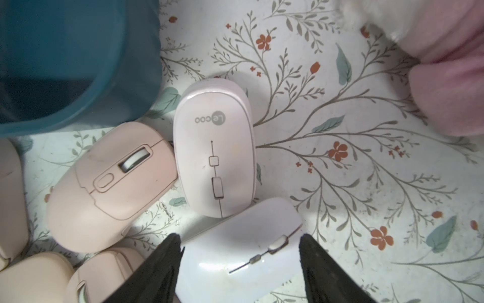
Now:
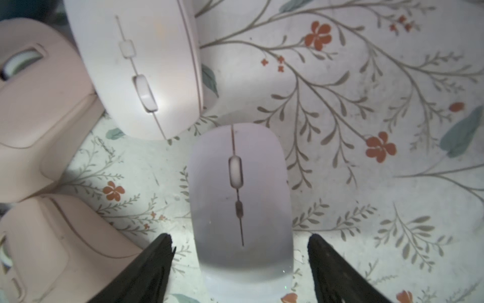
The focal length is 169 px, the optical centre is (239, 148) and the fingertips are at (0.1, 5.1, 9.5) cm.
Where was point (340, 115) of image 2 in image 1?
[352, 210]
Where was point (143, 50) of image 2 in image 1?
[224, 162]
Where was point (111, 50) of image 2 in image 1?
[201, 160]
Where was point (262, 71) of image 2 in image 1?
[295, 170]
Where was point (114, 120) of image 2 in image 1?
[186, 199]
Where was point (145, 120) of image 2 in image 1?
[211, 203]
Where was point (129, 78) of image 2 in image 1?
[210, 178]
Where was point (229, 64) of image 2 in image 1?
[272, 162]
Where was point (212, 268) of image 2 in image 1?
out of view
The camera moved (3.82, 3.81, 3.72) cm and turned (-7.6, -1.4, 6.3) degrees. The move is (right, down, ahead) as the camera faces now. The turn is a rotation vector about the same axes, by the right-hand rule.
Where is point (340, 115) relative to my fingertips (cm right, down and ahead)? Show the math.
Match in image 1: (352, 210)
Lens distortion: small, but non-square pixels can throw off triangulation
Estimated depth: about 10.8 cm
Right of the camera = (x - centre x) * depth / focal length = (340 - 239) * 10.8 / 169 = 6.5 cm
Down from the camera = (y - centre y) * depth / focal length = (115 - 148) * 10.8 / 169 = -2.1 cm
From the fingertips = (right, down, depth) - fingertips = (6.5, -2.1, 10.8) - (0.1, 5.1, 9.5) = (6.4, -7.2, 1.3) cm
Would the fingertips close on that exact spot? no
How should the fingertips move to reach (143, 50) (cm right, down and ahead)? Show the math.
Match in image 1: (224, 162)
Lens distortion: small
Without the rotation = (224, 162) rotated by (7.6, 1.4, -6.3) degrees = (229, 141)
Disparity in y = 141 - 50 = 91 px
Pixels from centre = 141 - 148 = -7 px
Depth = (focal length * move down - pixels from centre * move ahead) / disparity = (169 * 3.81 - (-7) * 3.72) / 91 = (643.89 - (-26.04)) / 91 = 669.93 / 91 = 7.4 cm
Right of the camera: about -4.2 cm
Down from the camera: about -4.0 cm
From the fingertips = (right, down, depth) - fingertips = (-4.2, -4.0, 7.4) - (0.1, 5.1, 9.5) = (-4.3, -9.1, -2.1) cm
Would the fingertips close on that exact spot? no
